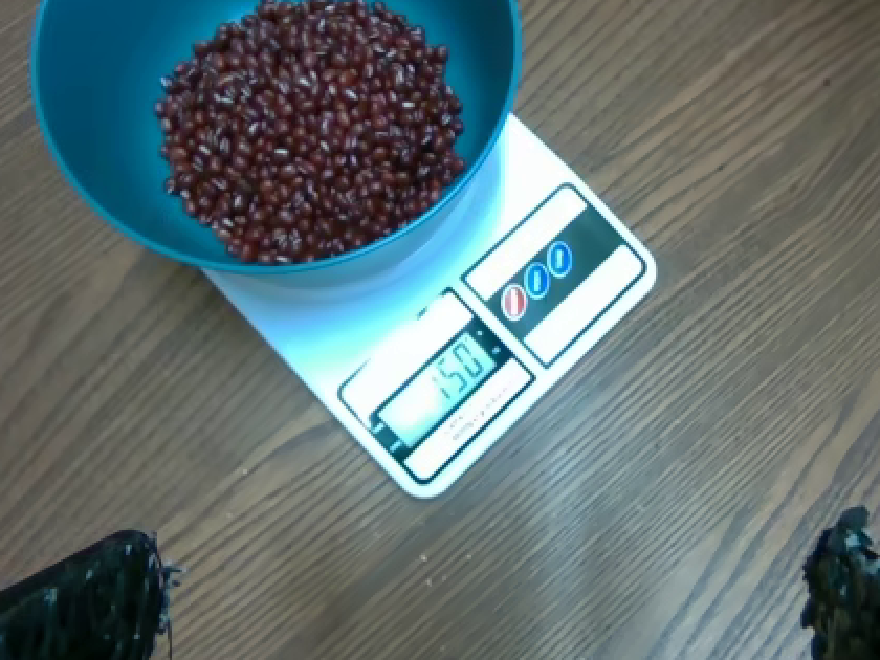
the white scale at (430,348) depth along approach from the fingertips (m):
0.19
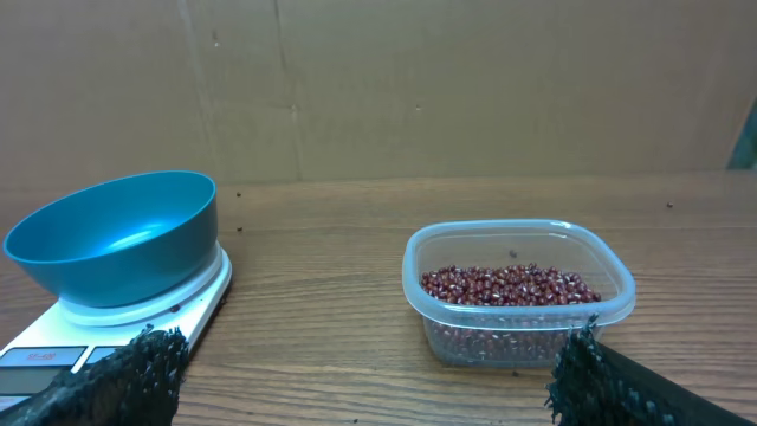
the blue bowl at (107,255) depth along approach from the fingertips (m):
0.17
